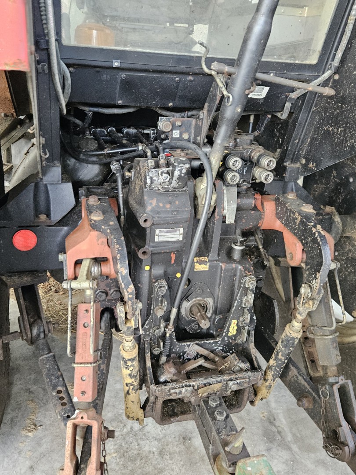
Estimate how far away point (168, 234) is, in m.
1.398
